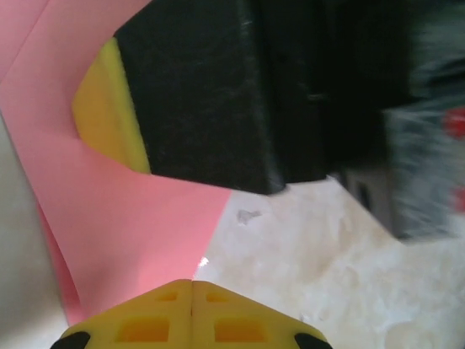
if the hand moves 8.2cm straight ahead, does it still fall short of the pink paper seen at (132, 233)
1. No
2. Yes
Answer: 1
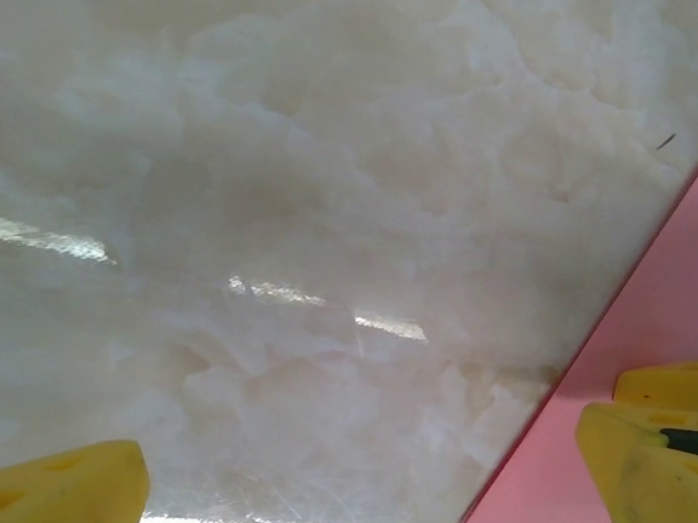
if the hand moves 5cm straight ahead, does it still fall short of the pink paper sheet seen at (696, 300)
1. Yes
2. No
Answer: 1
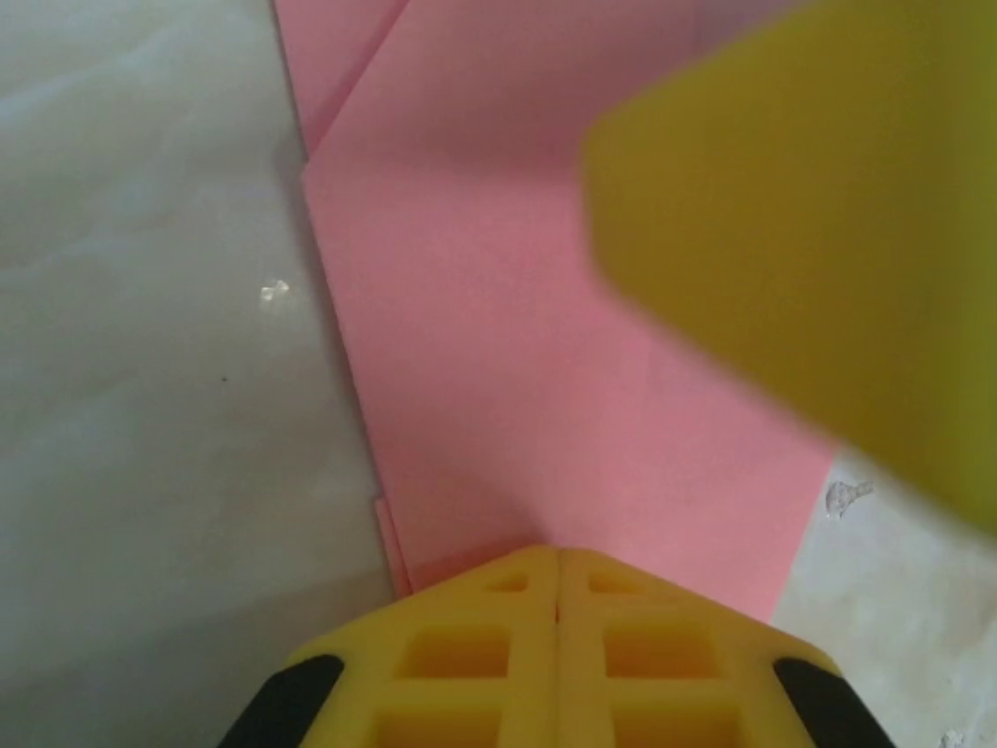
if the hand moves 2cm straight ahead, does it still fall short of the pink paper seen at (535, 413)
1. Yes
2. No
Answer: 2
